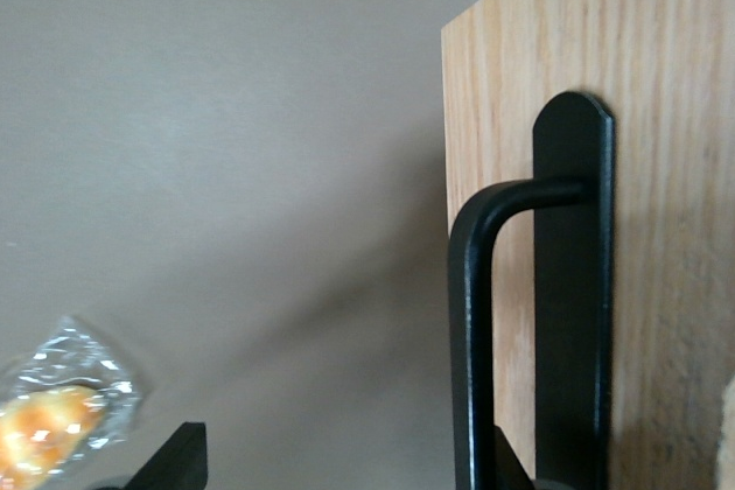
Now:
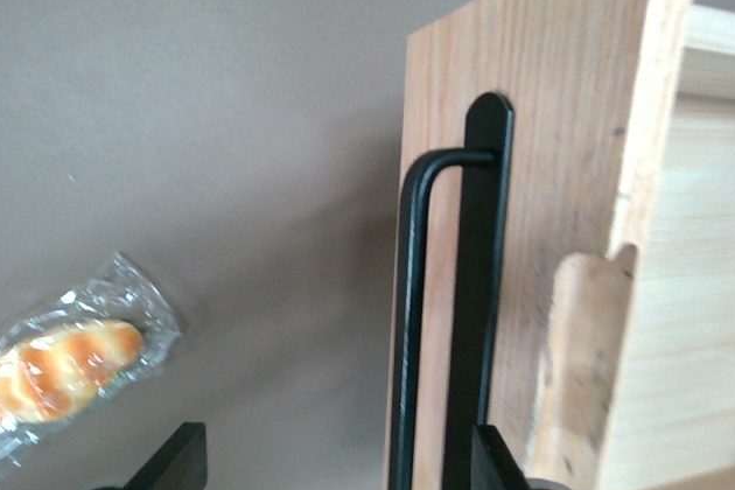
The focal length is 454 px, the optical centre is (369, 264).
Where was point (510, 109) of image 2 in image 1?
moved
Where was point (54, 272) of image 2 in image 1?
[2, 343]
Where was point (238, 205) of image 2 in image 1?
[191, 256]
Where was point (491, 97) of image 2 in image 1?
moved
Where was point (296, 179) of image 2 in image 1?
[254, 220]
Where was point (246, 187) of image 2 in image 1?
[197, 235]
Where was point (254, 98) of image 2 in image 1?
[195, 137]
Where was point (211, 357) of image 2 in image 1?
[179, 420]
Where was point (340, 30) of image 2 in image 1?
[284, 48]
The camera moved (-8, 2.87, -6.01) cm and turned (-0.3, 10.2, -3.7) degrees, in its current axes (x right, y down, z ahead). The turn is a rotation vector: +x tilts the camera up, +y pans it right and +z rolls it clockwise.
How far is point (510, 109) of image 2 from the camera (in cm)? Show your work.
In image 1: it moved, so can't triangulate
Estimated depth ≈ 15.8 cm
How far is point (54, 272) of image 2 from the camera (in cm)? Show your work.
In image 1: (2, 343)
Lens distortion: small
Corrected for the turn = (2, 343) rotated by (0.3, -10.2, 3.7) degrees = (-161, 324)
Disparity in x = -161 - 54 = -215 px
Pixels from centre = -161 - 369 = -530 px
Depth = (focal length · move right - pixels from centre · move ahead) / disparity = (454 · (-8) - (-530) · (-6.01)) / (-215) = (-3632 - 3185.3) / (-215) = -6817.3 / (-215) = 31.7 cm
